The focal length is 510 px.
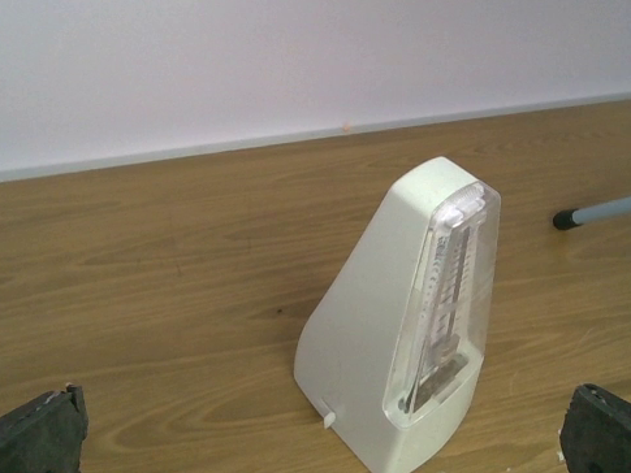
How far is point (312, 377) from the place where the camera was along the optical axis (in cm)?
34.3

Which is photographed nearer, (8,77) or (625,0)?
(8,77)

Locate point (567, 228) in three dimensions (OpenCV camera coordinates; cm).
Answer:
(24.3, -0.8, 48.9)

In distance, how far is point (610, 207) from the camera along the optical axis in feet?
1.414

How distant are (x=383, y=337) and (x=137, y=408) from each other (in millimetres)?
192

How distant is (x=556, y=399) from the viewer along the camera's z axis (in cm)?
37.3

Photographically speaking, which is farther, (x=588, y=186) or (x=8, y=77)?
(x=588, y=186)

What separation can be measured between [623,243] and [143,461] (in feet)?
1.514

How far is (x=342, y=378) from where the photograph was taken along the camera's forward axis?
0.309m

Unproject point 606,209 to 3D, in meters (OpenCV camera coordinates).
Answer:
(0.251, -0.023, 0.436)

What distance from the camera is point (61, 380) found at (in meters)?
0.361

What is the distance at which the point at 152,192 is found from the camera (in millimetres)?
499

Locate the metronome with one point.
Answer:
(403, 322)

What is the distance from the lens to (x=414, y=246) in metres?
0.227

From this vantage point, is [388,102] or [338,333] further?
[388,102]

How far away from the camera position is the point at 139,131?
542 millimetres

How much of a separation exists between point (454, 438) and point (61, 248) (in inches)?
13.97

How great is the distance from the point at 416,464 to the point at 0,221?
1.346 feet
